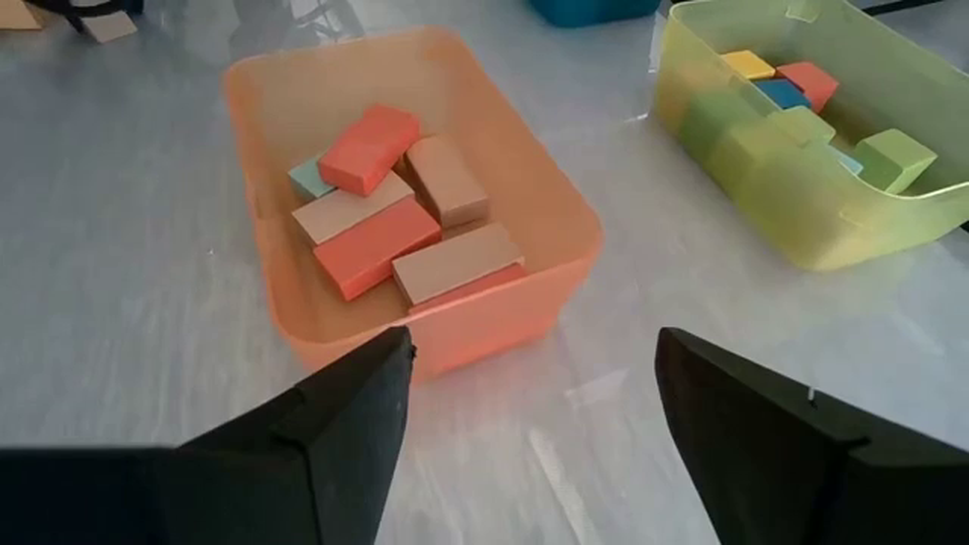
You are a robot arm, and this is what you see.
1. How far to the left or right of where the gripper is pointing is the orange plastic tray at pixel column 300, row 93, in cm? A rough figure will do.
left: 11 cm
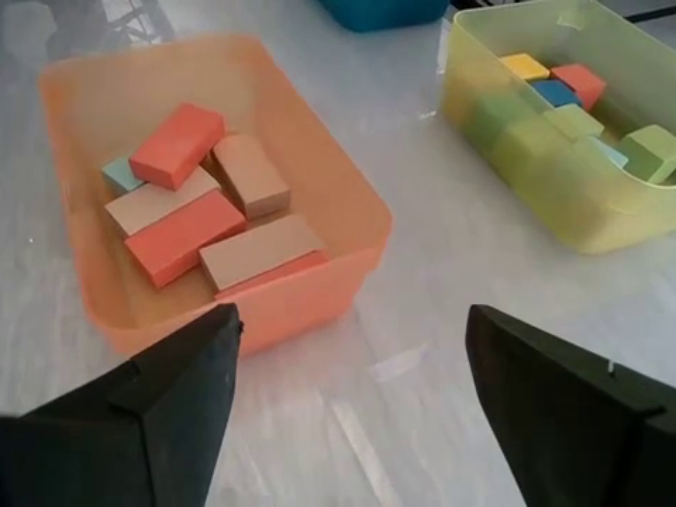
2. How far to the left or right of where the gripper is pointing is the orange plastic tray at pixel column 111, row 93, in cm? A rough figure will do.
left: 13 cm
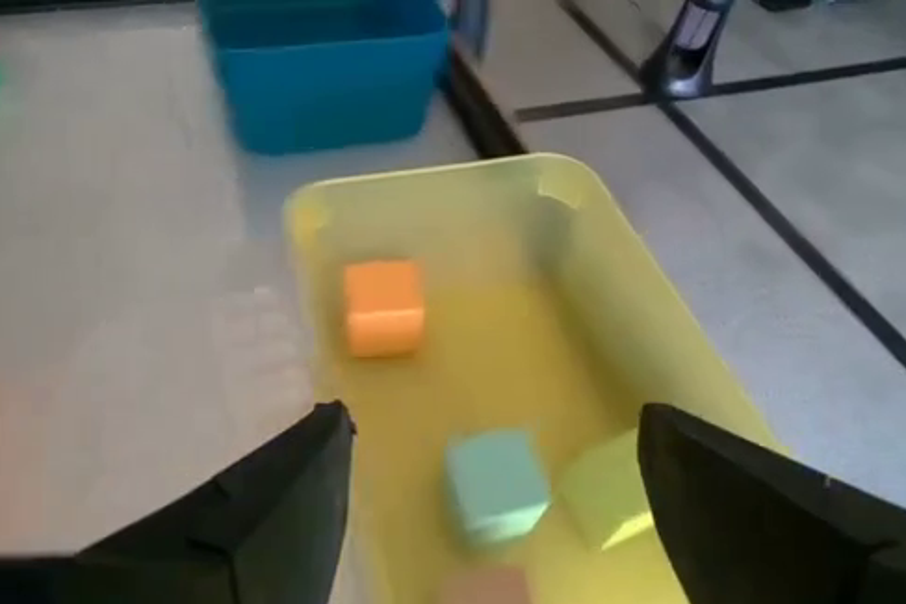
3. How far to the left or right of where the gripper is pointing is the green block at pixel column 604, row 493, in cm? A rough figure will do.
right: 5 cm
